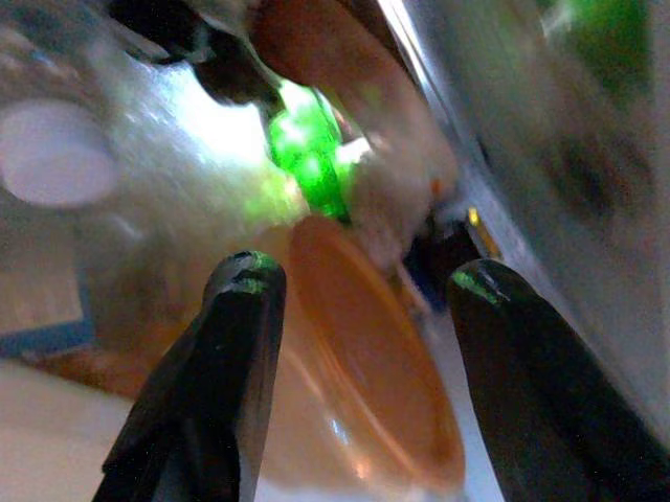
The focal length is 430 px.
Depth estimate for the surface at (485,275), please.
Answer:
92 mm.
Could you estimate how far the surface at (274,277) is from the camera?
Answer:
90 mm.
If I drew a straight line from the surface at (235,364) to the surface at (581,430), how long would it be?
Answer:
49 mm.
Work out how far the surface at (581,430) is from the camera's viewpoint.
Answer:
57 mm.
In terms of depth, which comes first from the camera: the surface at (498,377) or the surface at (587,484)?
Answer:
The surface at (587,484).
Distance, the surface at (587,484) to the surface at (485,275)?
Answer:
45 mm.
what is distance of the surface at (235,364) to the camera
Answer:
63 mm.
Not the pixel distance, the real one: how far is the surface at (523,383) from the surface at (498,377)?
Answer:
11 mm.
